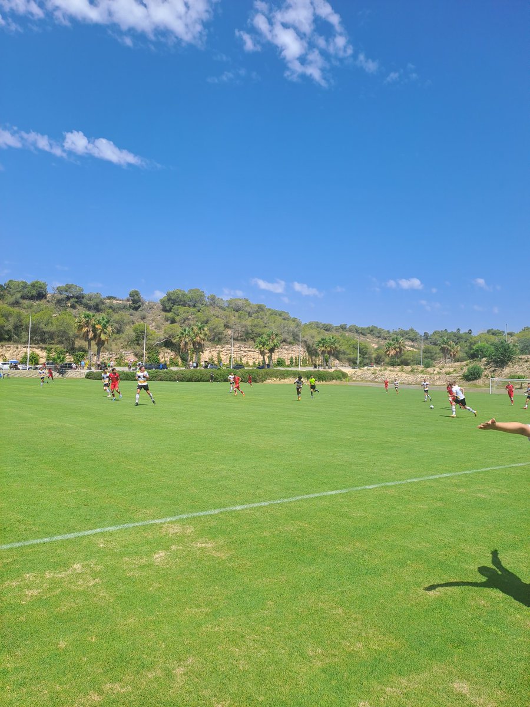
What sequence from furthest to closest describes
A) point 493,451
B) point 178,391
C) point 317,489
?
1. point 178,391
2. point 493,451
3. point 317,489

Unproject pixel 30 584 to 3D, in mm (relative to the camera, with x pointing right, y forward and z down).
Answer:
(-2258, 4824, 2218)

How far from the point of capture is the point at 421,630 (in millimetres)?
4141

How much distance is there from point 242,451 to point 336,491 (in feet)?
13.7

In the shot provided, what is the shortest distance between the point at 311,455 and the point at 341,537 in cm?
565

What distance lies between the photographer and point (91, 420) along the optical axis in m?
18.0

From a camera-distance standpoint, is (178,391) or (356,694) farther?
(178,391)

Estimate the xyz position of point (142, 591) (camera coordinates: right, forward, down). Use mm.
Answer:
(-1152, 4703, 2229)

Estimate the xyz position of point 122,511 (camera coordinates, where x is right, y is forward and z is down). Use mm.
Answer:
(-2055, 7215, 2267)

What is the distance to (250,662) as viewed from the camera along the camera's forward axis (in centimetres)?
365

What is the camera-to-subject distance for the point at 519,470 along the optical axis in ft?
36.0

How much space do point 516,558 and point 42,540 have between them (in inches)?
217

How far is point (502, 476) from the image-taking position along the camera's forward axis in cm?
1030

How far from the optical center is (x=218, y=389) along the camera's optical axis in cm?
4766

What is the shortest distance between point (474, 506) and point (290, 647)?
5087mm

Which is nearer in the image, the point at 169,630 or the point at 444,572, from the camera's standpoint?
the point at 169,630

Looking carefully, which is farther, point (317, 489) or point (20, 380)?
point (20, 380)

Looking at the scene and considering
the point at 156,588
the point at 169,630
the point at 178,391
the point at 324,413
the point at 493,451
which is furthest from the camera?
the point at 178,391

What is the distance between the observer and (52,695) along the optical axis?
3289mm

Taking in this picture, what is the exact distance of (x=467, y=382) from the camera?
7338 cm

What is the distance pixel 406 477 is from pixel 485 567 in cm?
446

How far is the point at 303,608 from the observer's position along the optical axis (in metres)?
4.43

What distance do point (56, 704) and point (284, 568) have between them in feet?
8.49
